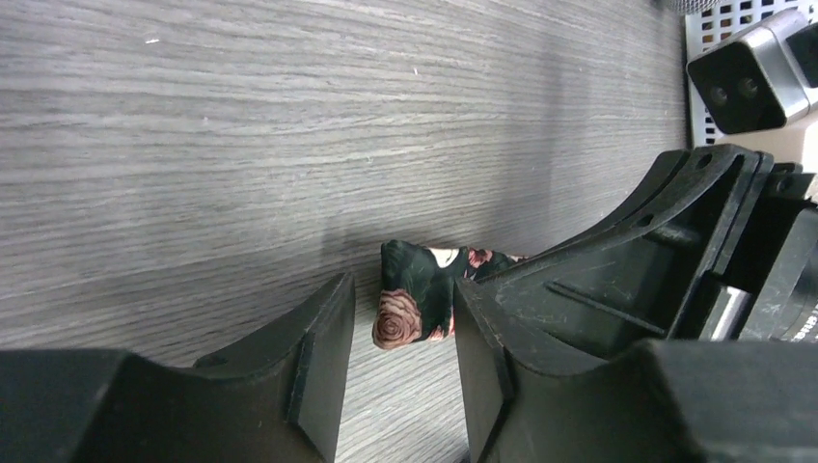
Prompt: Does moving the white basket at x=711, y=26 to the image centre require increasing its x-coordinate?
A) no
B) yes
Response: A

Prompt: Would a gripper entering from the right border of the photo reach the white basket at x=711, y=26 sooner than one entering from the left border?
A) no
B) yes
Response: B

